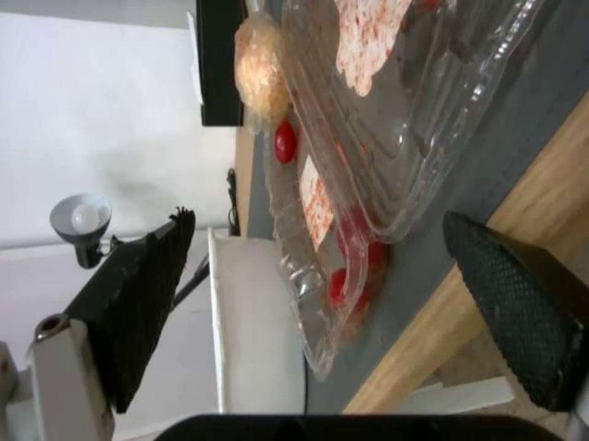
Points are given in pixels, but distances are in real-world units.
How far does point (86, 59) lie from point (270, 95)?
23.89 inches

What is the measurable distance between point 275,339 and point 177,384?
96.9 centimetres

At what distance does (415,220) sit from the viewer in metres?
0.151

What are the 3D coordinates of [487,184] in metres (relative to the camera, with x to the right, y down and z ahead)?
(0.073, -0.010, 0.112)

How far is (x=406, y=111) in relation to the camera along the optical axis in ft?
0.488

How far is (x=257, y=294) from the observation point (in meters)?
0.318

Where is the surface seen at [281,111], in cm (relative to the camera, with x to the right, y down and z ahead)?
(-1.5, -8.7, 32.3)

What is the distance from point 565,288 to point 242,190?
0.750m

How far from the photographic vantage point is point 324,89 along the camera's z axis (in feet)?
0.765

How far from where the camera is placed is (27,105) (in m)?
0.695

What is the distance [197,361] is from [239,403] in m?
1.010

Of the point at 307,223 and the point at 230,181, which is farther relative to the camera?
the point at 230,181

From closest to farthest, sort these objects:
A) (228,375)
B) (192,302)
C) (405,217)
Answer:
(405,217) < (228,375) < (192,302)

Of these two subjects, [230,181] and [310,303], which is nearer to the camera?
[310,303]

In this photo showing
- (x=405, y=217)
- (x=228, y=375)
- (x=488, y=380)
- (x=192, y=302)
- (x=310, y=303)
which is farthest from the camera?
(x=192, y=302)

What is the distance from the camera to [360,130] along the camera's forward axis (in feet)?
0.630

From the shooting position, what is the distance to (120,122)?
781 millimetres

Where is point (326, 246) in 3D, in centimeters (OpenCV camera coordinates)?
(2.5, 1.7, 24.3)

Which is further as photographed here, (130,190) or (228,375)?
(130,190)

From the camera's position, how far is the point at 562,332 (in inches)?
2.73

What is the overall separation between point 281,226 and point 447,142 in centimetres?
16.9

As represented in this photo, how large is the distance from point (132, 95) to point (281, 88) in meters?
0.609

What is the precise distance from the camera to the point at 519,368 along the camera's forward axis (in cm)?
8.2
